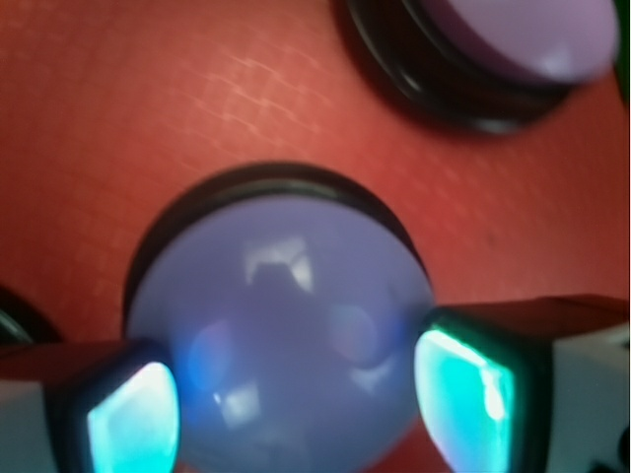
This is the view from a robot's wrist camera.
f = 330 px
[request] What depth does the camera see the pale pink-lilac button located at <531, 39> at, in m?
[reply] 0.07 m
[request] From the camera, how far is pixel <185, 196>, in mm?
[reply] 94 mm
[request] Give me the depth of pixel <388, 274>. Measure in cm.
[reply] 7 cm
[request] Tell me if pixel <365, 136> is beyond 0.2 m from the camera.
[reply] nope
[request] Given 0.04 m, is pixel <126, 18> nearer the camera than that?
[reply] nope
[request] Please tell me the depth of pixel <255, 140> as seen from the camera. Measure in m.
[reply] 0.10 m
